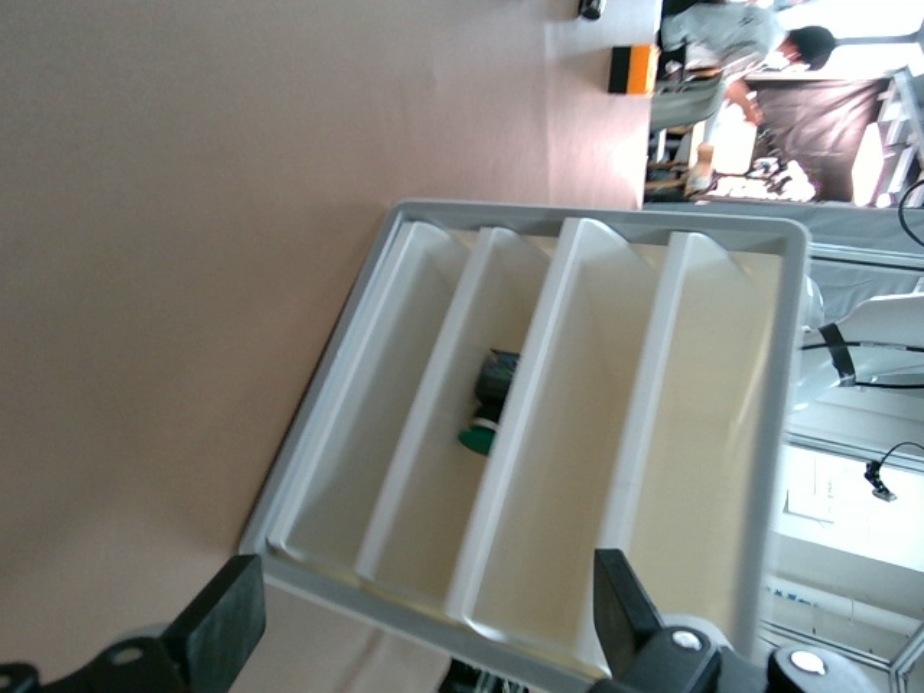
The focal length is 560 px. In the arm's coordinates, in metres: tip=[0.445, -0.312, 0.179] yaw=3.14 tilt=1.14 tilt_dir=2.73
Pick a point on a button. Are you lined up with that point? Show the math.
Button: at (487, 412)
Where the gripper would land, going straight down: (62, 422)
Offset right in the picture ~ 0.225 m
Offset up in the picture ~ -0.098 m
Picture right, in the arm's axes = (cos(yaw), sin(yaw)) = (cos(3.14), sin(3.14)) = (-1.000, 0.002)
Picture up, in the arm's axes = (-sin(yaw), cos(yaw)) = (-0.002, -1.000)
Move = offset right * picture right + offset up * picture up = 0.225 * (-1.000, 0.002) + (-0.098) * (-0.002, -1.000) = (-0.225, 0.098) m
New position = tip + move = (0.445, -0.312) + (-0.225, 0.098) = (0.220, -0.214) m
Length of the move = sqrt((-0.225)**2 + 0.098**2) = 0.245 m
Lined up (within 0.02 m)? 0.245 >= 0.02, so no
